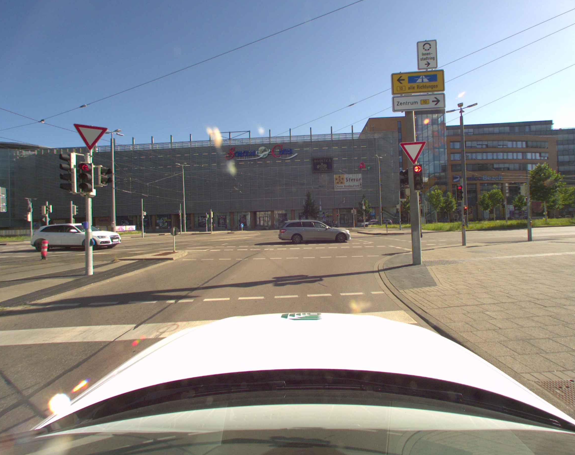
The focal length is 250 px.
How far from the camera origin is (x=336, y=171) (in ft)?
202

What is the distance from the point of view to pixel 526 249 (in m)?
9.35

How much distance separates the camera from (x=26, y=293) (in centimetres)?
554

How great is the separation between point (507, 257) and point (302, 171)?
185 ft

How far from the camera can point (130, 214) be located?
219 feet

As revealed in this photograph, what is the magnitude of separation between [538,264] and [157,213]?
7259 centimetres

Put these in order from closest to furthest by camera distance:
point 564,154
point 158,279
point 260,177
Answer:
point 158,279 → point 260,177 → point 564,154

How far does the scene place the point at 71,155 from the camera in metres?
7.05

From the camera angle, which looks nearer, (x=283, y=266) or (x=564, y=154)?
(x=283, y=266)

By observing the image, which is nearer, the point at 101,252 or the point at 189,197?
the point at 101,252

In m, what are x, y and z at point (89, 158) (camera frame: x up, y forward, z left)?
(2.03, 7.46, 5.84)

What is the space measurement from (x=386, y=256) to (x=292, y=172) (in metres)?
54.7

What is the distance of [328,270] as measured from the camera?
748 cm

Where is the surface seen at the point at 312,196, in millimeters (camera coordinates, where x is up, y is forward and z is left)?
(7786, 62057, -6560)

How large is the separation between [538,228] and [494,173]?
55116 millimetres

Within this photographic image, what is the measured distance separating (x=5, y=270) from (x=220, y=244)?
926 cm

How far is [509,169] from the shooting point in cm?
6442

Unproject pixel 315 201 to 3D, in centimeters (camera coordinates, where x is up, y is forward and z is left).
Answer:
(665, 6214, -732)

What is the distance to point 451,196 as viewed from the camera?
64423 mm

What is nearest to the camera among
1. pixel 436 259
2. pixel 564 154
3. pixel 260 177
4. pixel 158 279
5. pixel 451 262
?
pixel 158 279

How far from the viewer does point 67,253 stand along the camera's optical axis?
14.3 meters

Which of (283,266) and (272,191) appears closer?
(283,266)

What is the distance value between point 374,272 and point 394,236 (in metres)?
14.3
